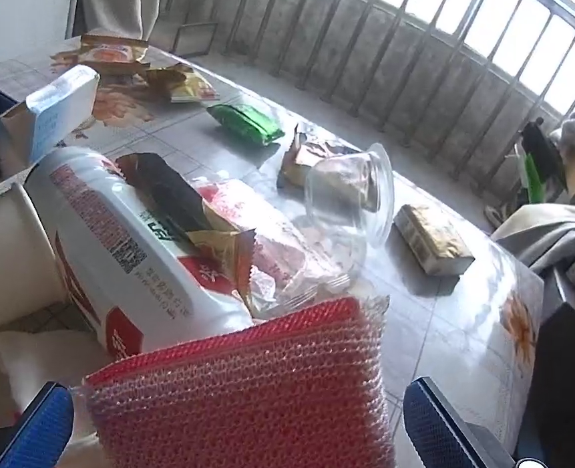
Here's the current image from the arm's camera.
Q1. Check if the dark wrapper at column 176, row 195 is closer to camera than point column 173, row 7. Return JSON.
A1. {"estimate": true}

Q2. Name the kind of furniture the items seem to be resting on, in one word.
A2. Table

Q3. how far away is the pink bubble-wrap pouch at column 256, row 448 from the camera in this shot
Measure in metres. Return JSON.
A3. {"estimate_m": 0.082}

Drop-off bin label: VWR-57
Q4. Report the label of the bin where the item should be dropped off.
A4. The item should go in the bin labelled VWR-57.

Q5. From where the camera stands, is point column 202, row 259 or point column 481, row 327 closer? Return JSON.
A5. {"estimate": "point column 202, row 259"}

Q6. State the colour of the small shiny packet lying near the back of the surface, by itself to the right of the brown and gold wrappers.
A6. Bright green

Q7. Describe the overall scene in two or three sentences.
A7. A cluttered surface holds a mix of packets, crumpled wrappers and containers, with a textured red item closest to the camera. Behind it are a white and red container, a dark and gold wrapper and a clear plastic piece. A ribbed grey wall and bright window-like areas are in the background.

